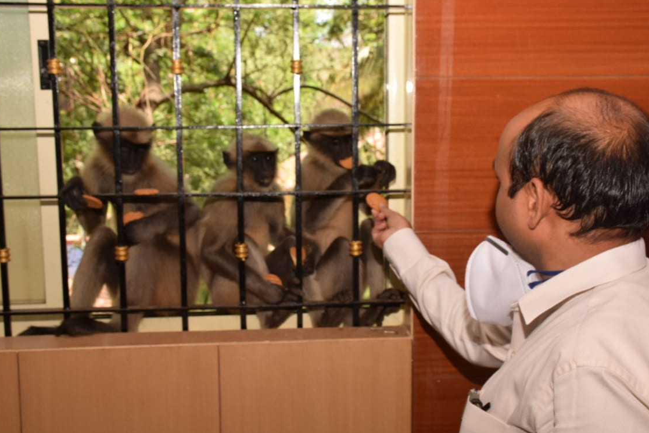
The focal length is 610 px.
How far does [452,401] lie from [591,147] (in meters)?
1.57

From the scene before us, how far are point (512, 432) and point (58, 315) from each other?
7.99ft

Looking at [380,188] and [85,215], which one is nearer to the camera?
[380,188]

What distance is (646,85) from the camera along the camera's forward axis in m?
2.33

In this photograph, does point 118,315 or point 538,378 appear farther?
point 118,315

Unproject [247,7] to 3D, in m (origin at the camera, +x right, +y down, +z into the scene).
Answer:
(-0.30, -0.80, 2.34)

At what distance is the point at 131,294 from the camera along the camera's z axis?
3461mm

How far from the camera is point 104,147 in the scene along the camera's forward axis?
369 centimetres

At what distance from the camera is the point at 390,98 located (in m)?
2.69

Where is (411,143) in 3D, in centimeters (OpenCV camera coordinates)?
(34, -28, 239)

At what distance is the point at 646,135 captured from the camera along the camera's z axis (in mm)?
1130

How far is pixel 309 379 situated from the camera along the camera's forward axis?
2410mm

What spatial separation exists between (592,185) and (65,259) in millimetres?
2073

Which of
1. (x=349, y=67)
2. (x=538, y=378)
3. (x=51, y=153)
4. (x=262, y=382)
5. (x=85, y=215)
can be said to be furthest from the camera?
(x=349, y=67)

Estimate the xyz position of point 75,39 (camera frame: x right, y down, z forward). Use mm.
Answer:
(-1843, -1310, 4525)

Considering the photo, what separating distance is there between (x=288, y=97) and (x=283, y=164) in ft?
1.80

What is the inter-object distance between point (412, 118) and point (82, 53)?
3.14 meters

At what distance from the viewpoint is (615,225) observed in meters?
1.20

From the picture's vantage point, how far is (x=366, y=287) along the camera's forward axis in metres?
3.51

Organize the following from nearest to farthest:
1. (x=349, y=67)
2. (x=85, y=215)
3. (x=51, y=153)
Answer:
(x=51, y=153), (x=85, y=215), (x=349, y=67)

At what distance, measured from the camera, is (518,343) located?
4.93ft

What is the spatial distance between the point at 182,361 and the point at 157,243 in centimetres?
133
